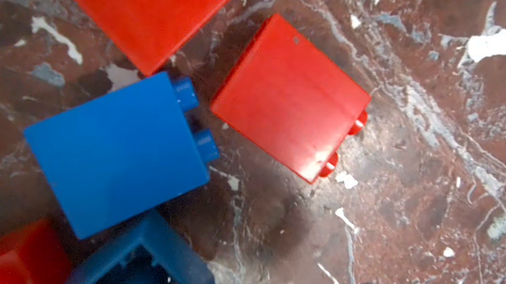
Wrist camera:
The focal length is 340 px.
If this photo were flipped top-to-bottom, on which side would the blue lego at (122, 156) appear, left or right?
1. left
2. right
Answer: 1. left
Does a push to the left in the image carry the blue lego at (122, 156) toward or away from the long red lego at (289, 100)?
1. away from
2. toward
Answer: 1. away from
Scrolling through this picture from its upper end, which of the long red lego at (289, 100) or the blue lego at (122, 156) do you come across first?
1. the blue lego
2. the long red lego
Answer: 2. the long red lego
